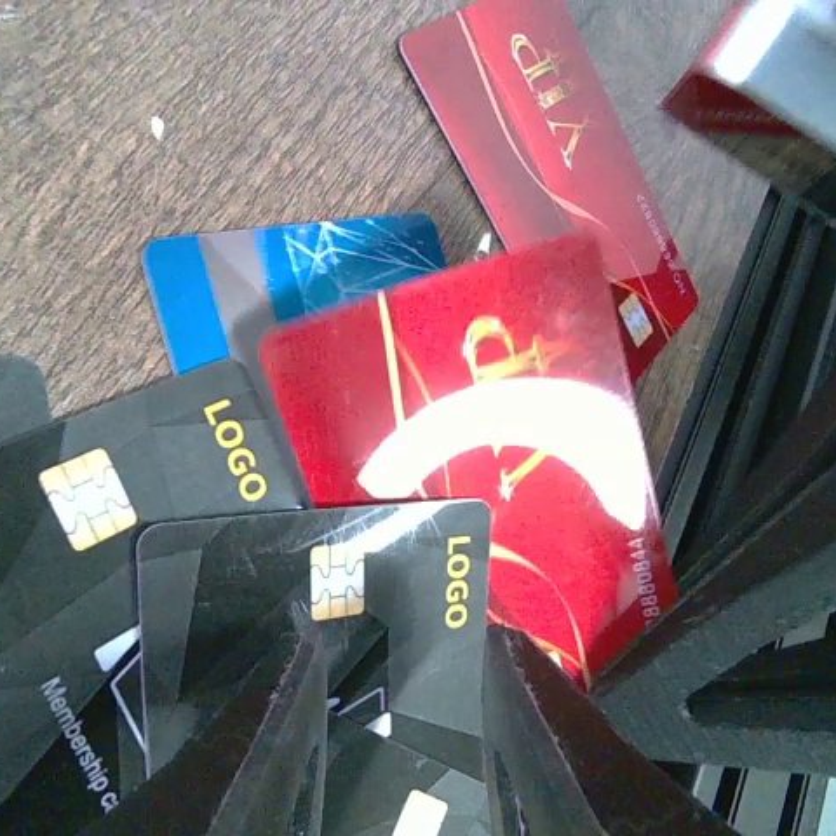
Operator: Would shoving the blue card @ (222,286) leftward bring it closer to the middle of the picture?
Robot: No
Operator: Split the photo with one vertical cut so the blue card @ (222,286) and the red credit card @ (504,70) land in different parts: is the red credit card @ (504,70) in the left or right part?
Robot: Right
